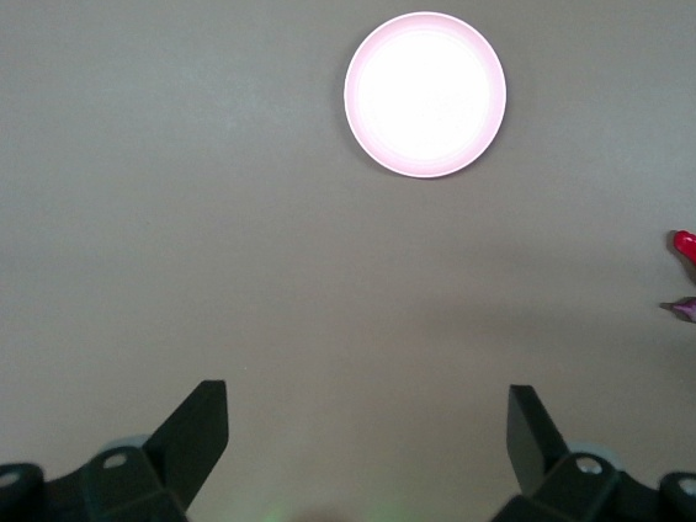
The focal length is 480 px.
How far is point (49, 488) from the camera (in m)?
0.10
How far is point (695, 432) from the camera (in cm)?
67.2
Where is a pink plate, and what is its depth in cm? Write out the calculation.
Position in the image: (425, 85)
Edges: (425, 12), (425, 176)
Size in the image = 176 - 12 = 164 px
Physical size ≈ 19.9 cm
Distance = focal length × physical size / size in the image = 480 × 19.9 / 164 = 58.2 cm
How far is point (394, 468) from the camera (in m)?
0.67
